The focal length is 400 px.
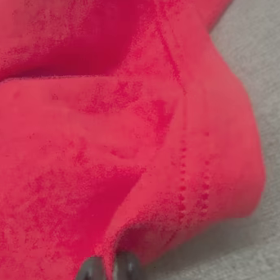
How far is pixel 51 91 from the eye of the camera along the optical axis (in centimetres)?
13.0

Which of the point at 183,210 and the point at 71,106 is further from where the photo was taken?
the point at 71,106

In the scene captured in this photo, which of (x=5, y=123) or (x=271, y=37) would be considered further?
(x=271, y=37)

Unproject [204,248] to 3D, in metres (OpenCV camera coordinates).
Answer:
(0.018, 0.030, 0.112)

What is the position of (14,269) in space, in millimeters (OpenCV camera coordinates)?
(-36, 36, 108)

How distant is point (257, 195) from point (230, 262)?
0.02 m

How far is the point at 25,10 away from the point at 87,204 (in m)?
0.07

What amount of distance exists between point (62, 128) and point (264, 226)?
0.06 metres

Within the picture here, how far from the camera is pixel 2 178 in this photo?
0.378ft

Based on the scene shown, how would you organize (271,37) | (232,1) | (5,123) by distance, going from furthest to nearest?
(232,1), (271,37), (5,123)

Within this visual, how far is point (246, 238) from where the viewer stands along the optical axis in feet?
0.36

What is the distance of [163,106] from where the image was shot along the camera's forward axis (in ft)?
0.45

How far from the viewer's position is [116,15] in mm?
168

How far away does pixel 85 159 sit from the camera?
0.375 feet

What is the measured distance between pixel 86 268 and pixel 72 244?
2.3 centimetres

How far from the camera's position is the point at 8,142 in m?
0.12

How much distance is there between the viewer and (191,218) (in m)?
0.10
